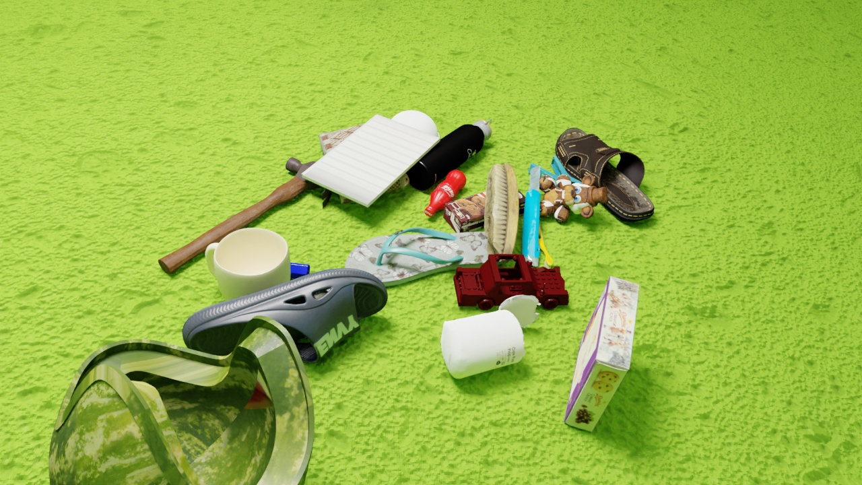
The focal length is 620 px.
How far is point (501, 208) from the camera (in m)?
0.98
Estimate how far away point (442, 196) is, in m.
1.06
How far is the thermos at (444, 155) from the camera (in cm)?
115.8
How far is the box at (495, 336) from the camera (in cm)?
84.3
